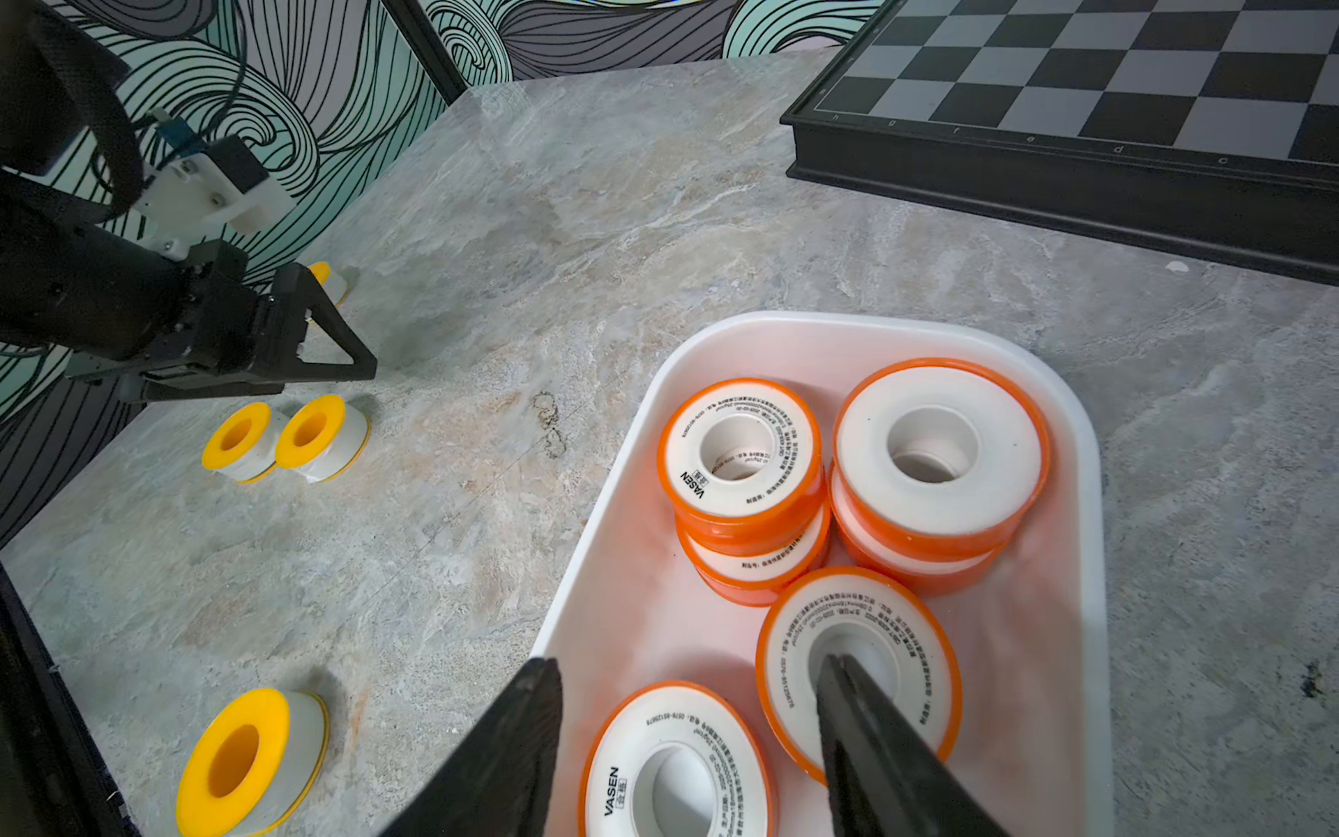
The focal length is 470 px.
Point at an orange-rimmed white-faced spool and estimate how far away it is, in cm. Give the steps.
Position in the image: (676, 774)
Endpoints: (587, 758), (764, 758)
Size in pixels = 764 - 587 = 177 px
True size ≈ 6.6 cm
Depth = focal length · true size / size in pixels = 470 · 6.6 / 177 = 17.5 cm
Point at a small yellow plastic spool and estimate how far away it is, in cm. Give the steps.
Position in the image: (258, 757)
Endpoints: (187, 762), (321, 762)
Size in pixels = 321 - 187 = 134 px
True size ≈ 6.4 cm
Depth = focal length · true size / size in pixels = 470 · 6.4 / 134 = 22.4 cm
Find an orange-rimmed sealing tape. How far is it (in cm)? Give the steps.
Position in the image: (941, 455)
Endpoints: (939, 560), (945, 358)
Size in pixels = √((945 - 939)² + (560 - 358)²) = 202 px
True size ≈ 7.5 cm
Depth = focal length · true size / size in pixels = 470 · 7.5 / 202 = 17.5 cm
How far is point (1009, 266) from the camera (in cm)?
27.0
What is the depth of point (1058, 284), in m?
0.26
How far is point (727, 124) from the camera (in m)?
0.43
